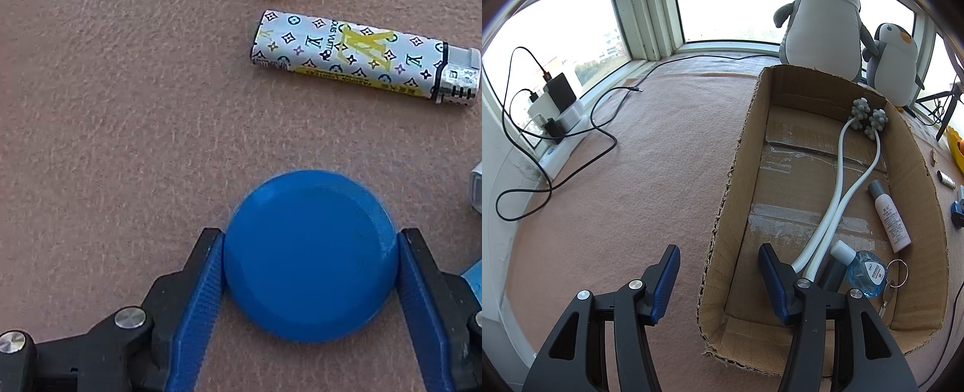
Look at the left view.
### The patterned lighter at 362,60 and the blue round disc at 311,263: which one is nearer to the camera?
blue round disc

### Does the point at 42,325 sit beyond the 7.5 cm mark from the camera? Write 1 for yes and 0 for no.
1

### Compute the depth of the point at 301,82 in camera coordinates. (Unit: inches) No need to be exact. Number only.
6

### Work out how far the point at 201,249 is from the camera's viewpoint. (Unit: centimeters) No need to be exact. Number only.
11

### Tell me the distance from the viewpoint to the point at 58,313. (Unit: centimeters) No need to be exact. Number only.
14

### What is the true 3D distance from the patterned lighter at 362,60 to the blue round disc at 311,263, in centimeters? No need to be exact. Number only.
7

